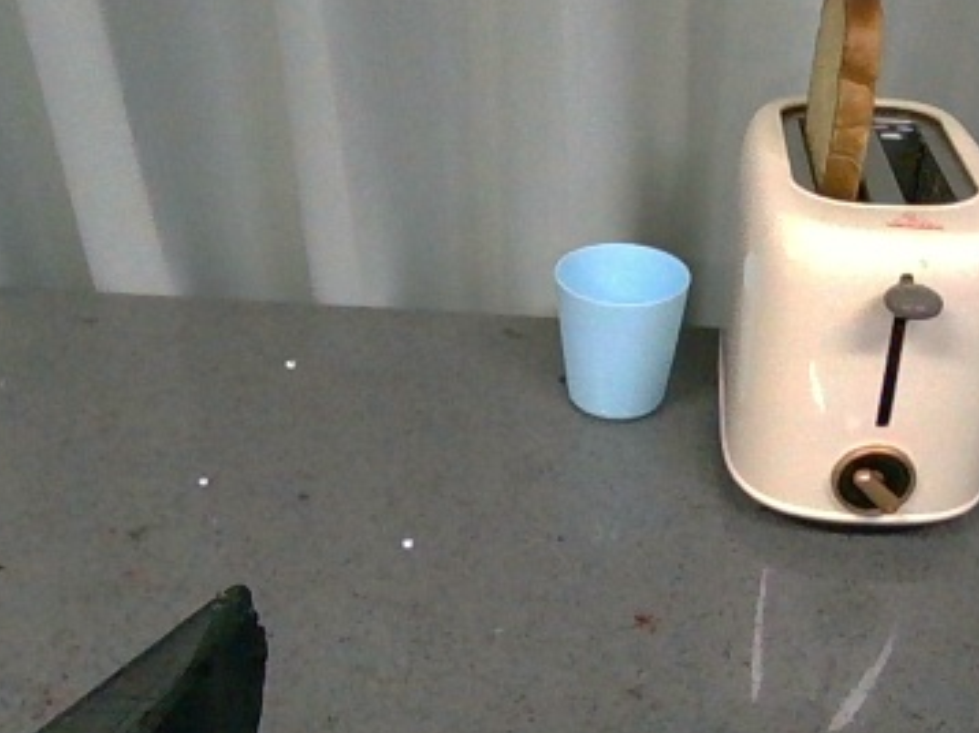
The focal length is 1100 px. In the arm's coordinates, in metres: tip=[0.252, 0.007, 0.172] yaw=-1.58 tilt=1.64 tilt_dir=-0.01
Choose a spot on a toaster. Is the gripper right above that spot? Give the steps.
Toaster: at (876, 302)
Spot straight below the gripper: below the image
Gap right in the image ≈ 0.111 m
Gap up in the image ≈ 0.368 m
Image right, in the arm's axes = (cos(yaw), sin(yaw)) = (cos(-1.58), sin(-1.58)) = (-0.009, -1.000)
Image up, in the arm's axes = (-sin(yaw), cos(yaw)) = (1.000, -0.009)
Move = gap right × image right + gap up × image up = 0.111 × (-0.009, -1.000) + 0.368 × (1.000, -0.009) = (0.367, -0.114) m
New position = tip + move = (0.252, 0.007) + (0.367, -0.114) = (0.619, -0.107) m
Distance to move = √(0.367² + (-0.114)²) = 0.384 m
Lined up (within 0.02 m)? 0.384 ≥ 0.02, so no
